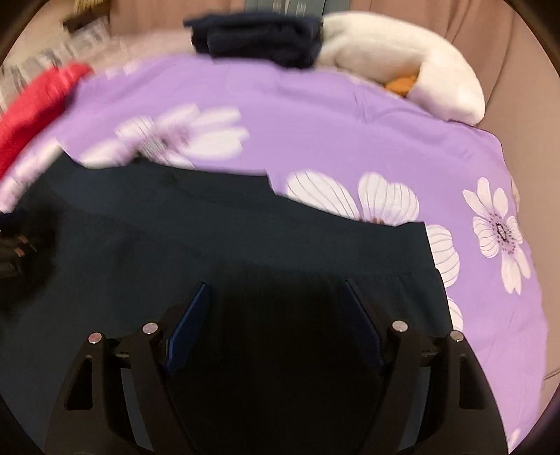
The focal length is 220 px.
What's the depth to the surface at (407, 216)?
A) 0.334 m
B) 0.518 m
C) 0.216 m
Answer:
C
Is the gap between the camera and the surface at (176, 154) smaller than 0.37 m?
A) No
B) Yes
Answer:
B
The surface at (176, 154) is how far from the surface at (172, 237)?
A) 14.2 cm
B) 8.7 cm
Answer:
A
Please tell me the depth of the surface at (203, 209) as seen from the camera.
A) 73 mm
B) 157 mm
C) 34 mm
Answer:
B
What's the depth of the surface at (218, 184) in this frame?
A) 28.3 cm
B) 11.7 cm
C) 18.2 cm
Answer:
C
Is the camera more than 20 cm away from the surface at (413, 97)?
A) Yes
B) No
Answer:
A
